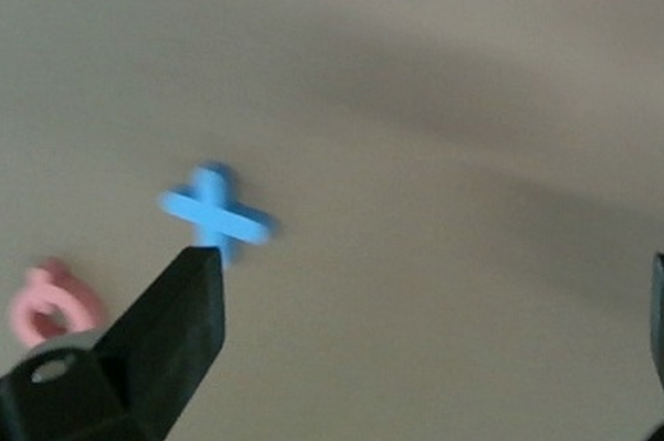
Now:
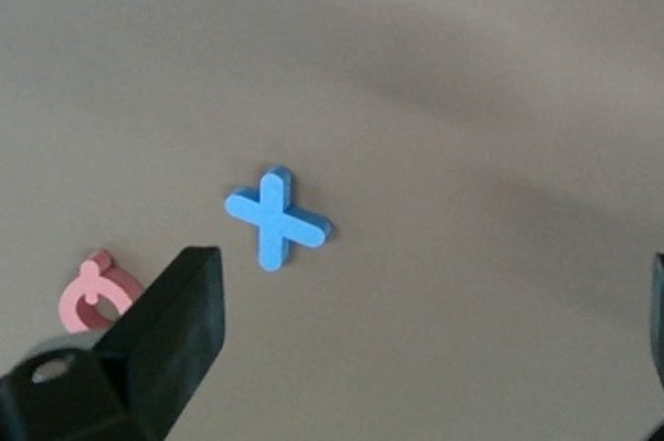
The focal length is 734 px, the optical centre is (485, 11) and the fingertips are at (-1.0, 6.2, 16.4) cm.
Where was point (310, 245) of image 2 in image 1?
[253, 242]
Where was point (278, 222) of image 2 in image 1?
[217, 219]
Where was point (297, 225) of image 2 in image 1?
[238, 221]
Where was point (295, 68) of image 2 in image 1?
[222, 62]
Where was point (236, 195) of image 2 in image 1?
[171, 192]
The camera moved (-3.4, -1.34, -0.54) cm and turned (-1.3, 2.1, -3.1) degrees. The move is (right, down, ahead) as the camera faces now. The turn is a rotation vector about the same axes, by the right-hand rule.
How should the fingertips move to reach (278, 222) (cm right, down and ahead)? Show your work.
In image 1: (217, 219)
Lens distortion: small
Without the rotation = (217, 219) rotated by (1.3, -2.1, 3.1) degrees = (177, 188)
Parallax in x = 177 - 278 = -101 px
Pixels from centre = 177 - 485 = -308 px
Depth = (focal length × move right - pixels from centre × move ahead) / parallax = (734 × (-3.4) - (-308) × (-0.54)) / (-101) = (-2495.6 - 166.32) / (-101) = -2661.92 / (-101) = 26.4 cm
Right of the camera = (x - centre x) × depth / focal length = (278 - 485) × 26.4 / 734 = -7.4 cm
Down from the camera = (y - centre y) × depth / focal length = (222 - 11) × 26.4 / 734 = 7.6 cm
From the fingertips = (right, down, depth) - fingertips = (-7.4, 7.6, 26.4) - (-1.0, 6.2, 16.4) = (-6.4, 1.4, 10.0) cm
If I closed now, would that point be between the fingertips? no
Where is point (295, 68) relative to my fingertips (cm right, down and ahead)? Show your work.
In image 1: (222, 62)
Lens distortion: small
Without the rotation = (222, 62) rotated by (1.3, -2.1, 3.1) degrees = (190, 31)
Parallax in x = 190 - 295 = -105 px
Pixels from centre = 190 - 485 = -295 px
Depth = (focal length × move right - pixels from centre × move ahead) / parallax = (734 × (-3.4) - (-295) × (-0.54)) / (-105) = (-2495.6 - 159.3) / (-105) = -2654.9 / (-105) = 25.3 cm
Right of the camera = (x - centre x) × depth / focal length = (295 - 485) × 25.3 / 734 = -6.5 cm
Down from the camera = (y - centre y) × depth / focal length = (68 - 11) × 25.3 / 734 = 2.0 cm
From the fingertips = (right, down, depth) - fingertips = (-6.5, 2.0, 25.3) - (-1.0, 6.2, 16.4) = (-5.5, -4.2, 8.9) cm
If I closed now, would that point be between the fingertips? no
